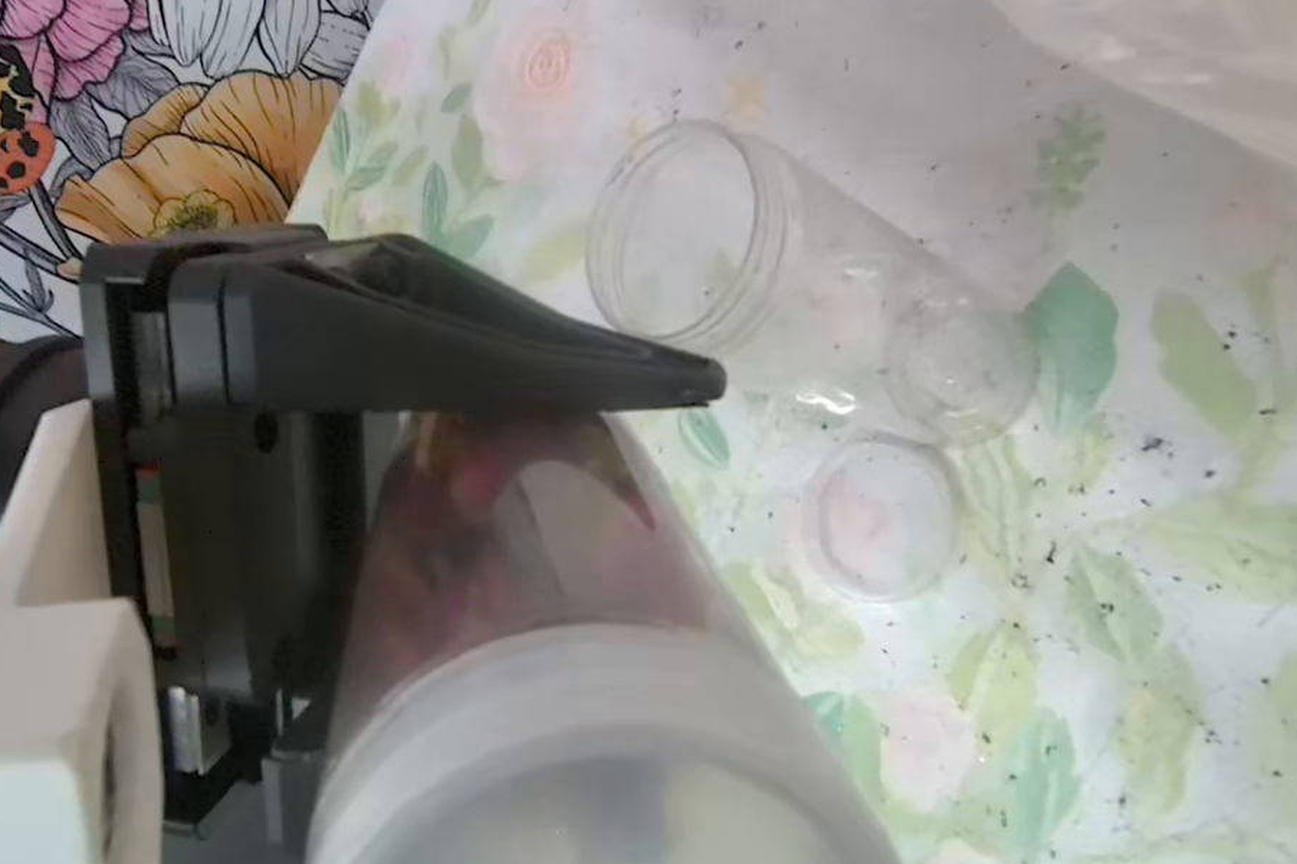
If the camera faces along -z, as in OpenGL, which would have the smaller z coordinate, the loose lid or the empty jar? the loose lid
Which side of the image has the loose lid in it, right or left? right
